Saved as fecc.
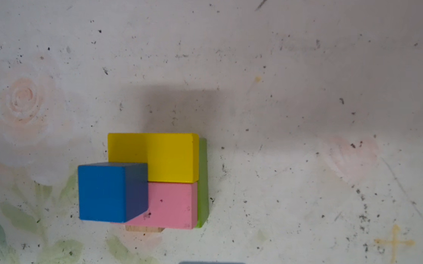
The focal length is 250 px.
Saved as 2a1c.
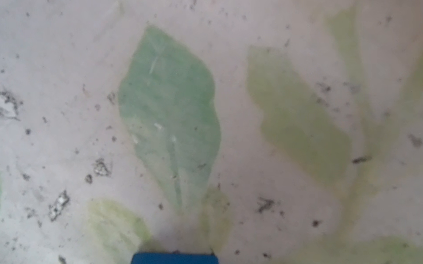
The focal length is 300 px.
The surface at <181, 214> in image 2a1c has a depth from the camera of 3.9 in.
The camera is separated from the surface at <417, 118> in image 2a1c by 3.8 in.
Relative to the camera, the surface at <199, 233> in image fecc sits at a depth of 8.0 in.
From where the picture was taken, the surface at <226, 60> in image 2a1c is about 3.6 in away.
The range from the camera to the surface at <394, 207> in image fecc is 6.9 in.
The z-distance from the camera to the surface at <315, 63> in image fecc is 7.6 in.
